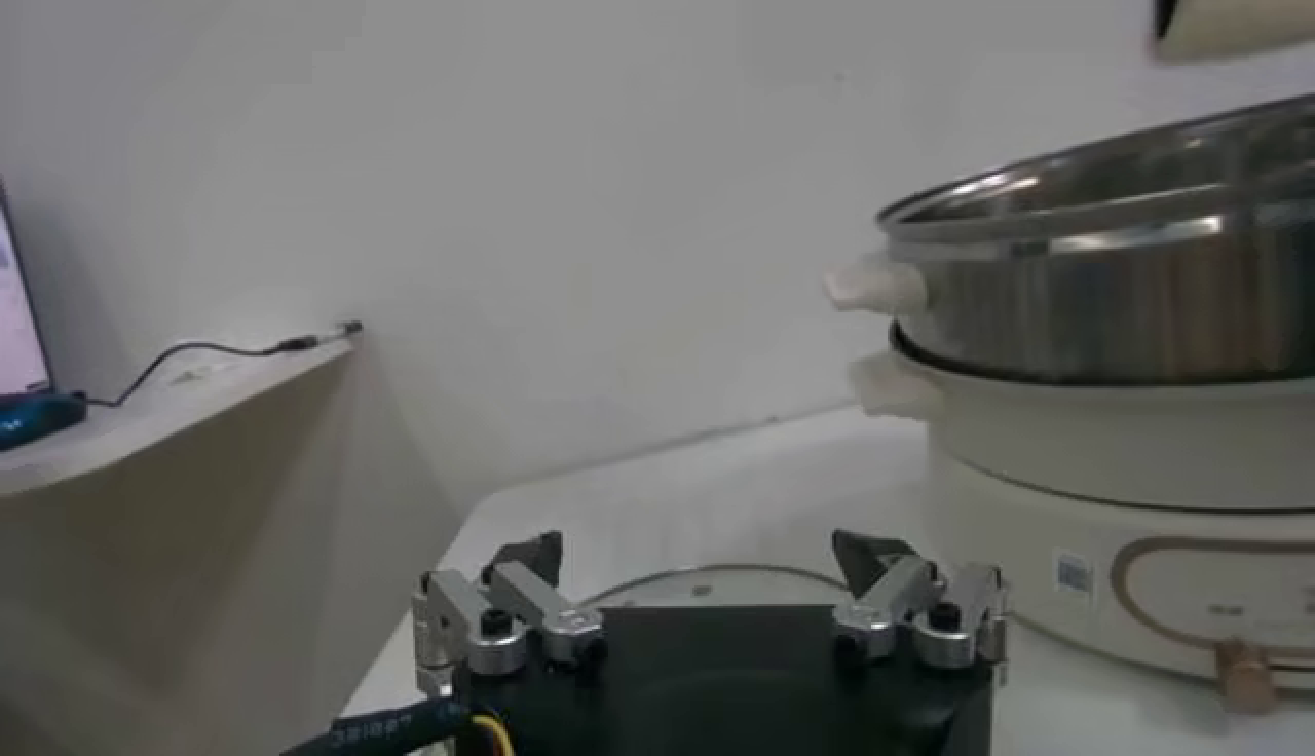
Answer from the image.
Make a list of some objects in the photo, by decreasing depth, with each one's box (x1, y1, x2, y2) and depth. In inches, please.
- dark blue computer mouse: [0, 392, 86, 452]; 20.3 in
- white electric cooker: [851, 345, 1315, 711]; 10.6 in
- stainless steel steamer pot: [828, 97, 1315, 384]; 9.1 in

